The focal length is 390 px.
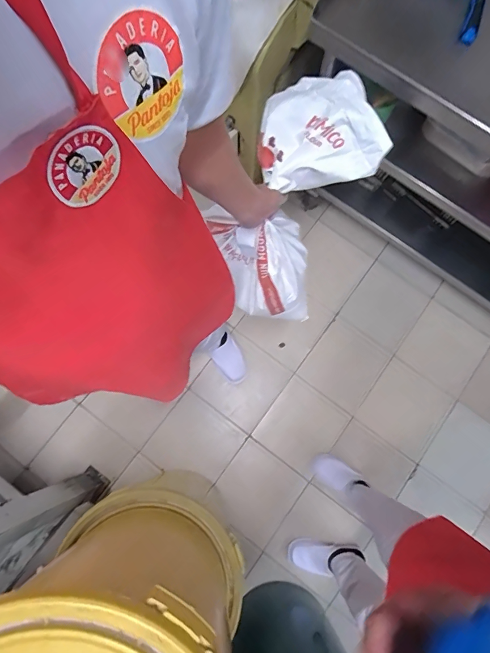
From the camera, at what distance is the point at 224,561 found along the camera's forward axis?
35.49 inches

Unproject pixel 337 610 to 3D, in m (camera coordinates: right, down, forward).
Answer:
(0.317, 0.976, 1.348)

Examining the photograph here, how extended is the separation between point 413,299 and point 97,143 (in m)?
1.562

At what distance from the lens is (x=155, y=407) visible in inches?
59.19

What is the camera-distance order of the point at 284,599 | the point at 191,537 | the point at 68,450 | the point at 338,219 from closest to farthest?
the point at 191,537, the point at 284,599, the point at 68,450, the point at 338,219

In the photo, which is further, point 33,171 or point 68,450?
point 68,450

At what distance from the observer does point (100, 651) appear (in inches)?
16.64

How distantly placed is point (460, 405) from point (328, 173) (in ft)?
3.974

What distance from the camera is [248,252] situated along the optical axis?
2.866 ft

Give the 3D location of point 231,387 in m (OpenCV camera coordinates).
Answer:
(-0.054, 0.237, 1.524)

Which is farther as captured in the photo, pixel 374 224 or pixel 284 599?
pixel 374 224

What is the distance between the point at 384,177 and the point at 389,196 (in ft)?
0.616

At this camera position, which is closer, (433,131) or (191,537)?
(191,537)

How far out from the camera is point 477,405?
66.02 inches

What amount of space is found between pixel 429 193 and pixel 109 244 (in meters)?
1.126

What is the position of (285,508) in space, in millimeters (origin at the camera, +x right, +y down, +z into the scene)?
(143, 643, 1386)

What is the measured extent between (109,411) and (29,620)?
1.094 metres

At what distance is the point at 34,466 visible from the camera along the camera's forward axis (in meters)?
1.452

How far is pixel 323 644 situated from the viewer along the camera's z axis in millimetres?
1153

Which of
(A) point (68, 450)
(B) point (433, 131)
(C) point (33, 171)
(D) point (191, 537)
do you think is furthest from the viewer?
(A) point (68, 450)

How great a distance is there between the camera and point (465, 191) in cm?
116.0

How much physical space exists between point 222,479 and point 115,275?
1.240m

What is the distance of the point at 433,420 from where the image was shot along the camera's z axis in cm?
151.7
